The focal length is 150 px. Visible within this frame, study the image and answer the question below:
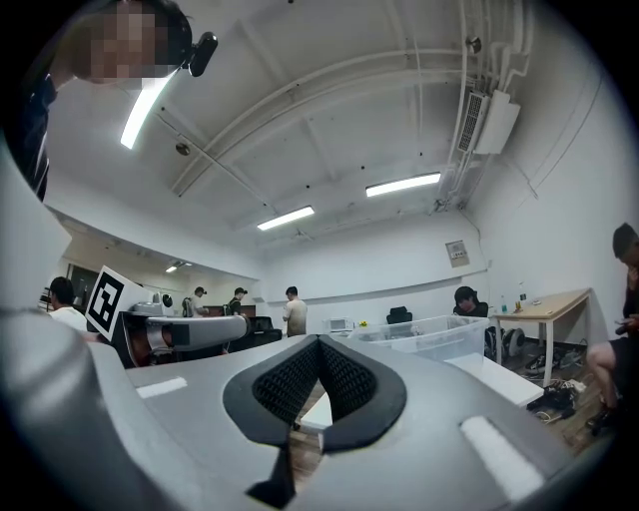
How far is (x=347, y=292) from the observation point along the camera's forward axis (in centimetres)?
333.9

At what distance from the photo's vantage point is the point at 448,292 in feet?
8.132

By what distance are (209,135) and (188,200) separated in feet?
5.216

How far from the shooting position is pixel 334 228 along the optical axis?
143.72 inches

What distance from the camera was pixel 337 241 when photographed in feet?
12.274

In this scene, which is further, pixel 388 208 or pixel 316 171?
pixel 388 208

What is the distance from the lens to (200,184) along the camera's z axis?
2.167m

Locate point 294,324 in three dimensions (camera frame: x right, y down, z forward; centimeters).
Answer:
(-43.8, 116.6, 248.0)

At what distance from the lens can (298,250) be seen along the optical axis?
413.8 centimetres

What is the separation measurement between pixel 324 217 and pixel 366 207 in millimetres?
1012

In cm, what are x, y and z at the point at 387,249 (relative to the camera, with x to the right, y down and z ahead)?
(154.5, -20.2, 321.6)

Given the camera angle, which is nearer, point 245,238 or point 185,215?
point 185,215

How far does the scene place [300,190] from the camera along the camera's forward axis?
2801 millimetres

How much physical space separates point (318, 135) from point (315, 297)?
3252 mm

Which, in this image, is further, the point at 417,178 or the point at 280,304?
the point at 280,304

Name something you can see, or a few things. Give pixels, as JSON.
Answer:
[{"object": "basket", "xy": [429, 334]}]

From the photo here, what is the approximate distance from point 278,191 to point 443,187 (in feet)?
11.192

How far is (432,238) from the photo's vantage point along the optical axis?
283.8 cm
